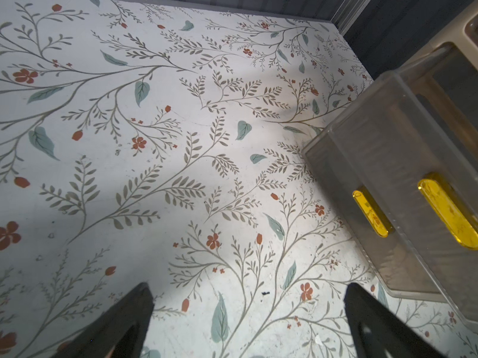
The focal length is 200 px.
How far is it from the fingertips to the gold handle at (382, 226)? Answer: 0.162 m
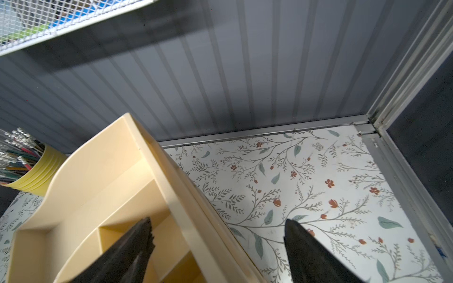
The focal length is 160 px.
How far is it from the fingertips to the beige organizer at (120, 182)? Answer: 0.149 m
